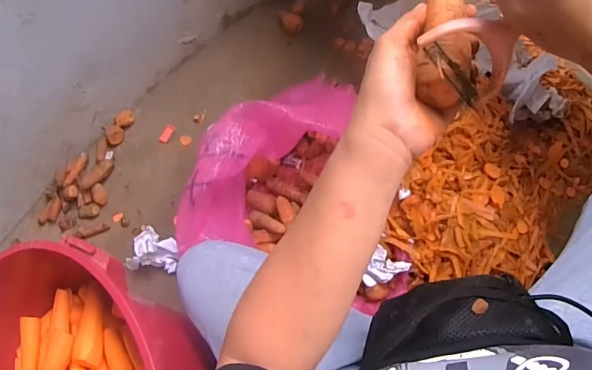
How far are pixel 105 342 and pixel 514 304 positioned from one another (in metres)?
0.566

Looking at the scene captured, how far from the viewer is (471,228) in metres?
0.869

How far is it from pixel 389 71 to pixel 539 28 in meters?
0.103

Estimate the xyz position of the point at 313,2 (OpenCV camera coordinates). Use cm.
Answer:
(4.1, -57.4, 138.4)

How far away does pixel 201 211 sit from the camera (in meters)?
0.798

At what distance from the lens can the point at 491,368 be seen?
274mm

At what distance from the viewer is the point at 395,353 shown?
1.373ft

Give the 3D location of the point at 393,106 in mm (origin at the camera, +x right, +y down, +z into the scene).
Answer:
(64, -53, 299)

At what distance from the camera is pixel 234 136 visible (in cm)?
82.2

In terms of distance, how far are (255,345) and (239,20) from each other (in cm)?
128.0

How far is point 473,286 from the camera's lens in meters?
0.420

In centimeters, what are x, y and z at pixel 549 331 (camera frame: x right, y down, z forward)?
(23.7, 14.7, 37.9)

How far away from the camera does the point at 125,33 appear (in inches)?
46.62

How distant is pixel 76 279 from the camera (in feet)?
2.257

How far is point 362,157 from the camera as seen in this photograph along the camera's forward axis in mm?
306

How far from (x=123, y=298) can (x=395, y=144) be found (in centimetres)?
37.6
